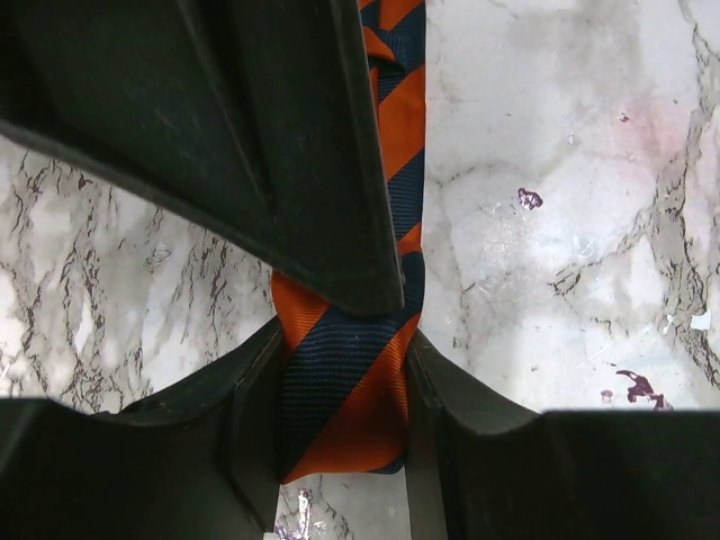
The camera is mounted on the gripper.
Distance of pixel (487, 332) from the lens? That's 6.3 inches.
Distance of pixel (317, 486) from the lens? That's 6.1 inches.
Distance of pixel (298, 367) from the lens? That's 4.6 inches.
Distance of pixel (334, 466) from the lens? That's 4.7 inches.
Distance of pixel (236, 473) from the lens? That's 3.0 inches.
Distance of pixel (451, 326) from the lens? That's 6.3 inches.
